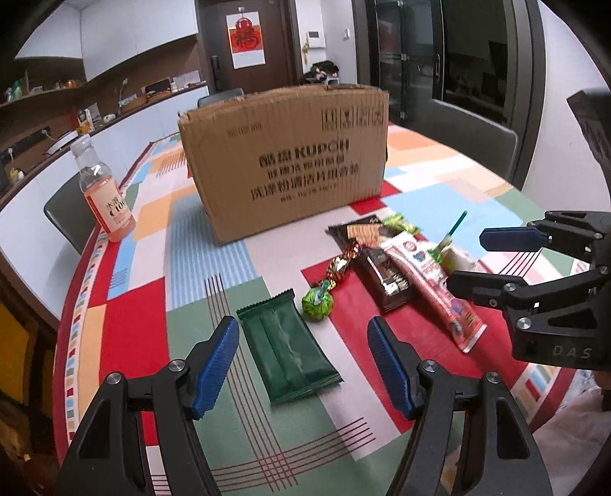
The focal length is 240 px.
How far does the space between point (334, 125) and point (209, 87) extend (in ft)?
7.172

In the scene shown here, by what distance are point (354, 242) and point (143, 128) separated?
208.1 centimetres

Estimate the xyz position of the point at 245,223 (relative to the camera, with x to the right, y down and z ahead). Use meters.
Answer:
(-0.065, -0.041, 0.259)

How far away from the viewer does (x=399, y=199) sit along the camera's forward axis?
31.1 centimetres

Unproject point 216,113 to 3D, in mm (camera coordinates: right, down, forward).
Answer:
(-77, -131, 170)

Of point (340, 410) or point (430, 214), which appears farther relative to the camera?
point (430, 214)

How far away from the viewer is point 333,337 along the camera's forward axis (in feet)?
0.595

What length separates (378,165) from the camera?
27.5 centimetres

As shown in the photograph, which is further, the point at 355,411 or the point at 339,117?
the point at 339,117

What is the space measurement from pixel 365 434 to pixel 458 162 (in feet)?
1.764

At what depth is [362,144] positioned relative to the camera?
0.805 ft

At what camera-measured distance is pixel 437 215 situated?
28.0 centimetres

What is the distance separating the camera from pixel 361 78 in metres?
1.520

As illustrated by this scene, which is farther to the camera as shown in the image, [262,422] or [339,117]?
[339,117]

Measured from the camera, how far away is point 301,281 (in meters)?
0.224

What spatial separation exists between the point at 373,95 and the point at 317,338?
254 millimetres

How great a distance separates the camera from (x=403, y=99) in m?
1.376

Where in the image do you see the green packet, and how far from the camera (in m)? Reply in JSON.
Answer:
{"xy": [288, 350], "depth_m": 0.167}
